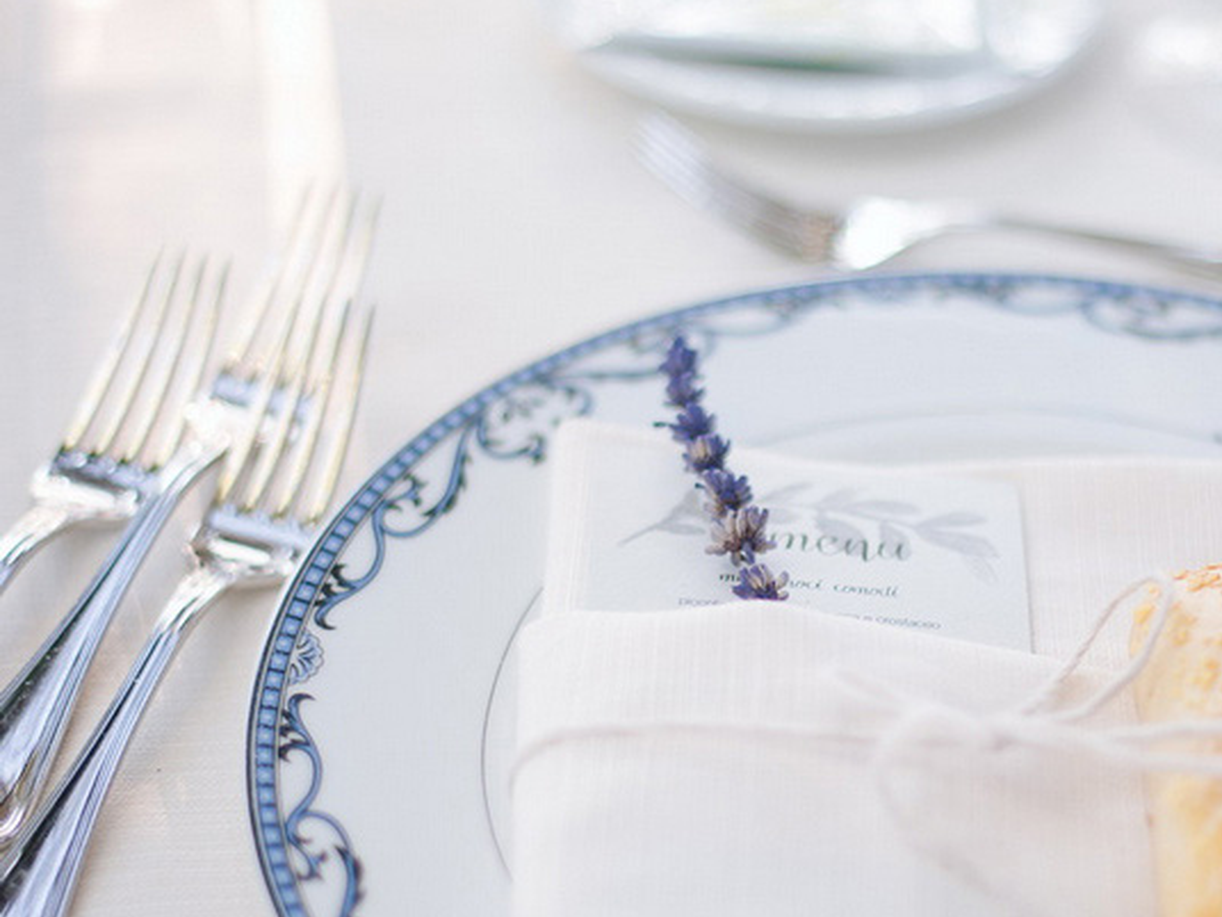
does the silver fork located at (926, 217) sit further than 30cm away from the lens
yes
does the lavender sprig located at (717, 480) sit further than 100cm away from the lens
no
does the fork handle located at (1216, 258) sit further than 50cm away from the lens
yes
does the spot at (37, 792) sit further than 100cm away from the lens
no
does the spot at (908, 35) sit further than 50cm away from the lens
yes
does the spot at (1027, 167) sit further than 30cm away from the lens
yes
